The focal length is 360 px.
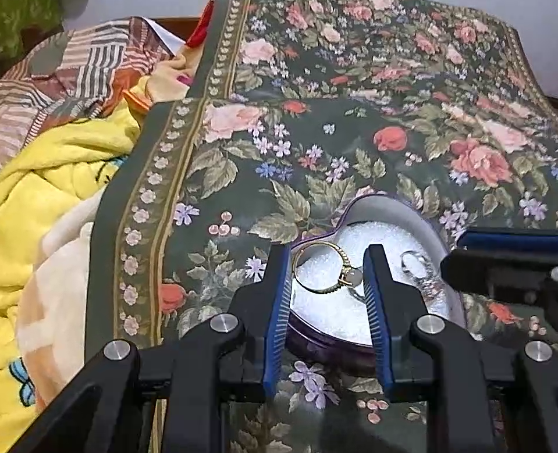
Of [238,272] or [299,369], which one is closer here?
[299,369]

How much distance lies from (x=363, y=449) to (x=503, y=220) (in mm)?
185

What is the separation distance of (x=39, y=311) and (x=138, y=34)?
81.6 centimetres

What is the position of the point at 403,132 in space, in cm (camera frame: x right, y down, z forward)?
(9.8, -7.3, 26.4)

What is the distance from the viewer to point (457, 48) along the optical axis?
1.951ft

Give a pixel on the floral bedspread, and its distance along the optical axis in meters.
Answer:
(358,117), 0.281 meters

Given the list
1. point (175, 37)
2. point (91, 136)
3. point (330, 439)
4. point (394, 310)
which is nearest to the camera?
point (394, 310)

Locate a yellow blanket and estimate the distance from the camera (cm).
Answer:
[36,211], 27.3 cm

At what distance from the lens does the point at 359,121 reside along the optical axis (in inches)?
10.97

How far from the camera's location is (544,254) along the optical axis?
0.10m

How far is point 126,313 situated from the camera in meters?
0.20

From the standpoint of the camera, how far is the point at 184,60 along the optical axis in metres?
0.55

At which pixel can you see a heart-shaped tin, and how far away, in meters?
(430,236), 0.190 meters

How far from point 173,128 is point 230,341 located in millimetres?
254

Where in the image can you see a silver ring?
[416, 264]

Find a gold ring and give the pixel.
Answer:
[328, 269]

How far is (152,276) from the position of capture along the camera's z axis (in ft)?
0.66

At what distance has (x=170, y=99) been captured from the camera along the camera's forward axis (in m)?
0.44

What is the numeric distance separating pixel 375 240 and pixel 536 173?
0.585ft

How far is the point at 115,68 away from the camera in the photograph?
29.09 inches

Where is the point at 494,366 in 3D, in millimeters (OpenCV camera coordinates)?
(46, 34, 66)

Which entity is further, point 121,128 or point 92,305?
point 121,128
